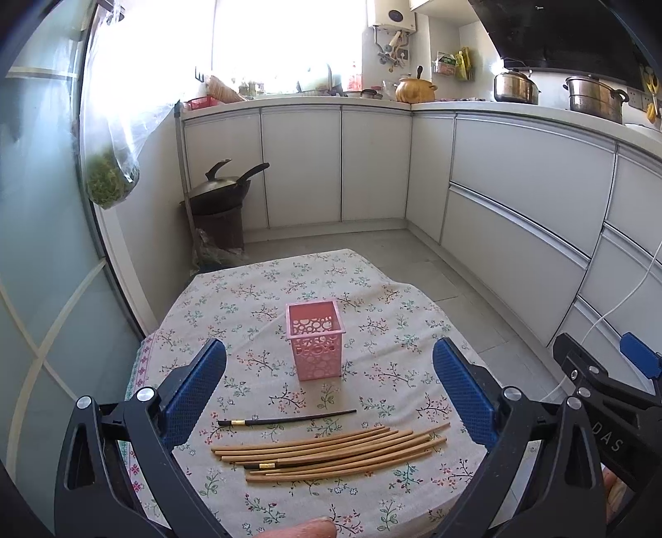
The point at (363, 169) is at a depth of 1.288 meters.
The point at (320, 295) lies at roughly 0.545 meters from the camera.
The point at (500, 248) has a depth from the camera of 0.769 meters.
